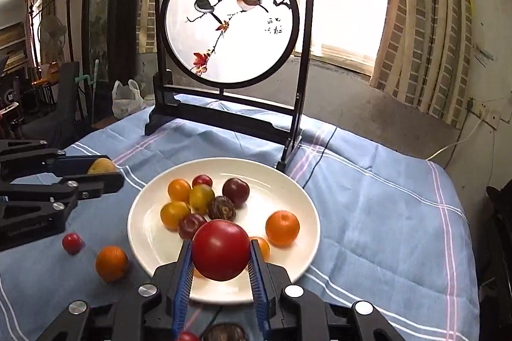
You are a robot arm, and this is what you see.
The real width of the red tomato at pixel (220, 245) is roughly 28 mm.
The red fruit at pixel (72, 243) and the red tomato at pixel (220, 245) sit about 269 mm from each other.
